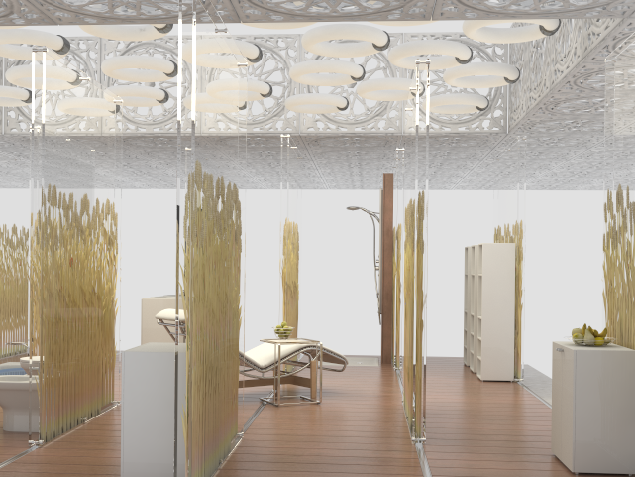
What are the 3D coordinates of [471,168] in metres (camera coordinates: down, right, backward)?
(-1.10, 2.41, -13.94)

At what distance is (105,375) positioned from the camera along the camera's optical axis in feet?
23.0

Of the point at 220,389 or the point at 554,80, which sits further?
the point at 554,80

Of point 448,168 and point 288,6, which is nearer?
point 288,6

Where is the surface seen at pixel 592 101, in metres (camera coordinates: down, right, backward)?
(-1.29, 2.61, -8.45)

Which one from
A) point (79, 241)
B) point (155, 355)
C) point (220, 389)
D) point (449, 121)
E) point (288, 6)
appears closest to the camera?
point (155, 355)

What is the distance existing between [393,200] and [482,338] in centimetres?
258

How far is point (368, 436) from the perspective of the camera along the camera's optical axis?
6.16m

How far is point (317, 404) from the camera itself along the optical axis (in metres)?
7.63

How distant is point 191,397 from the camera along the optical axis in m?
4.27

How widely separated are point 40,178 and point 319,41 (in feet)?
8.35

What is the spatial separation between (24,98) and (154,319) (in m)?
2.97

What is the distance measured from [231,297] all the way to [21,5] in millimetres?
2233

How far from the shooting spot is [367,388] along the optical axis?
28.6ft

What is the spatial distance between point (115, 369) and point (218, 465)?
2.52 meters

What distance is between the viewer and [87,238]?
656 cm

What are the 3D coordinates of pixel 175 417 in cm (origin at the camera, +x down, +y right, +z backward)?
(88, -70, -427)

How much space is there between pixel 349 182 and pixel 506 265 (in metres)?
7.37

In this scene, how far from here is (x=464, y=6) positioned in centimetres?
546

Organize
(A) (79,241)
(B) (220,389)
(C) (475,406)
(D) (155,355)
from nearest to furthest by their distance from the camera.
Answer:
(D) (155,355), (B) (220,389), (A) (79,241), (C) (475,406)

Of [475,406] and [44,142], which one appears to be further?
[475,406]

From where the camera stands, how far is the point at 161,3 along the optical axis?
549 cm

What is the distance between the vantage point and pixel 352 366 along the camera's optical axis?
1065cm
